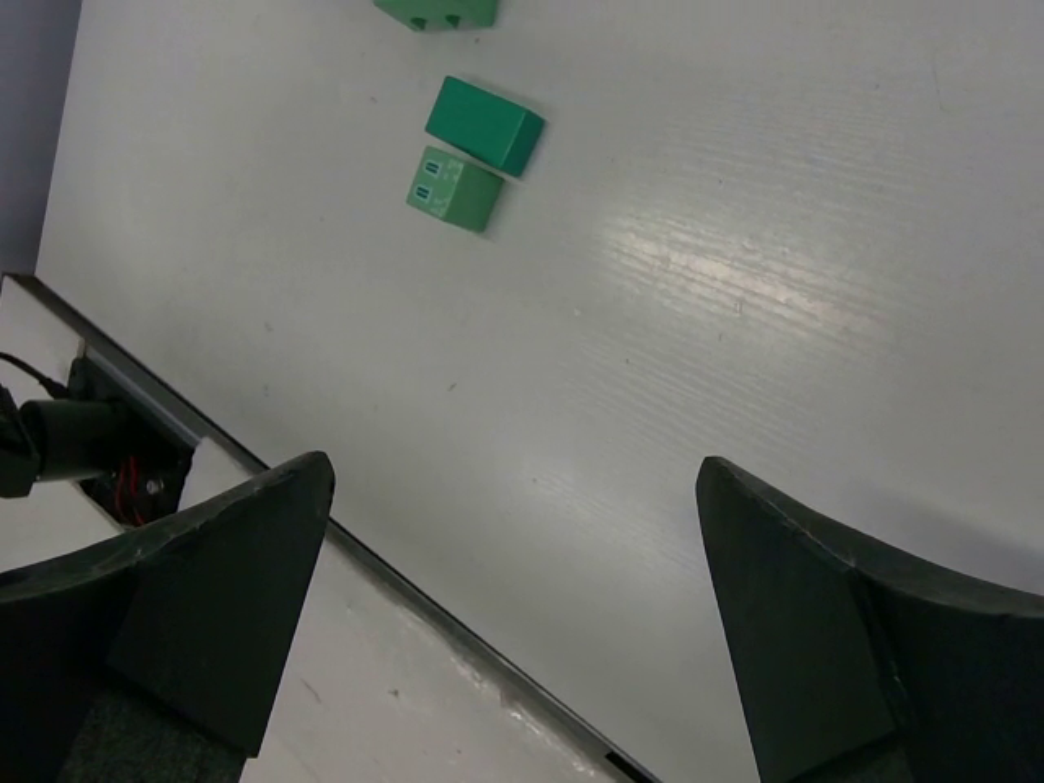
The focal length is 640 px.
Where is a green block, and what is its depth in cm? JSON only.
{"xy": [454, 188], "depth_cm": 29.7}
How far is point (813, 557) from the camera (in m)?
0.086
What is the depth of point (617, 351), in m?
0.282
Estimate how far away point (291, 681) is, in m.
0.395
